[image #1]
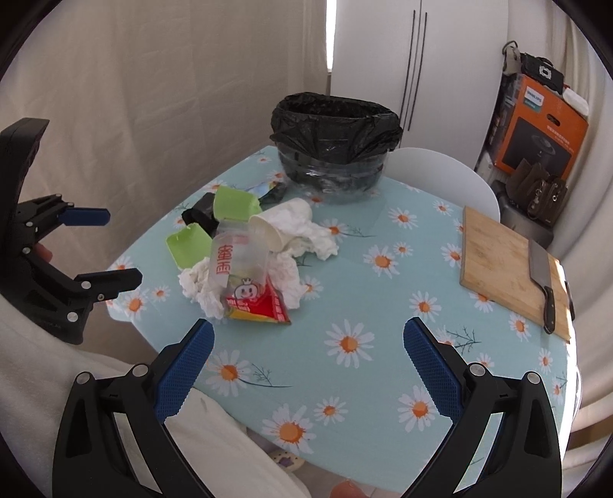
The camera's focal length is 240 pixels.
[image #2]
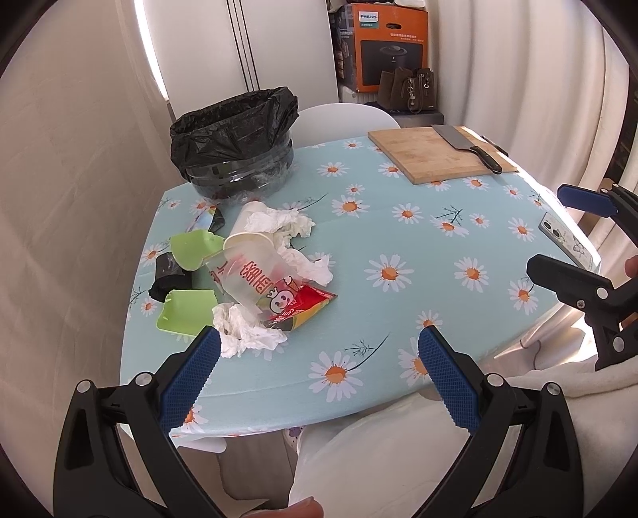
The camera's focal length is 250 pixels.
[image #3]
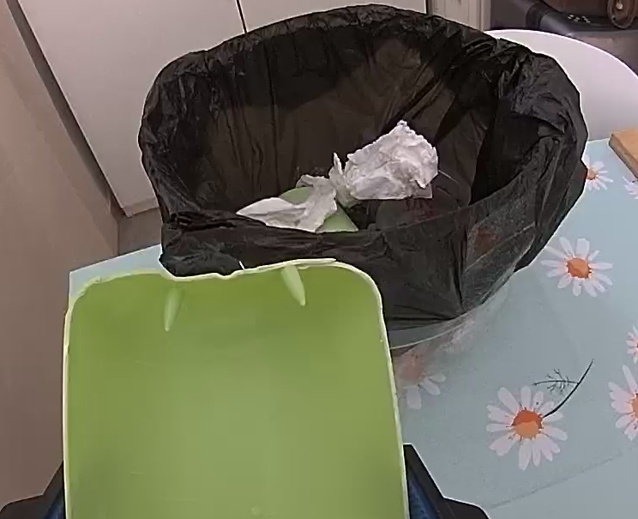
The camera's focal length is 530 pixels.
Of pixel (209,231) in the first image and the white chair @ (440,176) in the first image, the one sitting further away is the white chair @ (440,176) in the first image.
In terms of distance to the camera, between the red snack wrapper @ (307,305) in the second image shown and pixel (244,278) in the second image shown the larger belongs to the red snack wrapper @ (307,305) in the second image shown.
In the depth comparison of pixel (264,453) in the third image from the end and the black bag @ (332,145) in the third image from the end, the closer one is pixel (264,453) in the third image from the end.
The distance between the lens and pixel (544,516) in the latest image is 302 mm.
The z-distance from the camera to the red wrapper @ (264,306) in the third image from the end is 301 mm.
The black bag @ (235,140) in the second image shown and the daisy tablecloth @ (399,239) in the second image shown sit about 307 mm from each other.
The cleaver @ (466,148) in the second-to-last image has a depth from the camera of 507 mm.
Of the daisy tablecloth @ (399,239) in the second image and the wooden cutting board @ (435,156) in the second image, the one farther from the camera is the wooden cutting board.
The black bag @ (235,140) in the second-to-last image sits 347 mm from the camera.
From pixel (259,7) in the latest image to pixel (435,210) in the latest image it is 1080 mm.
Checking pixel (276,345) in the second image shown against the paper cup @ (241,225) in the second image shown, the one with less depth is pixel (276,345) in the second image shown.
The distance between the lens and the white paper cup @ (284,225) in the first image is 333 mm.
